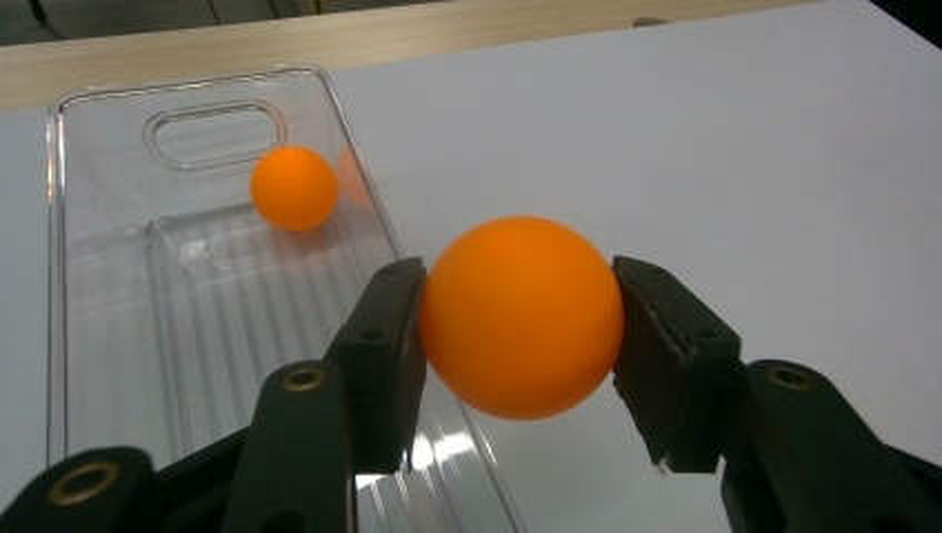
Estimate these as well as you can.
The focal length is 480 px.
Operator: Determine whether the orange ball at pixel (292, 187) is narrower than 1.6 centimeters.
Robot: No
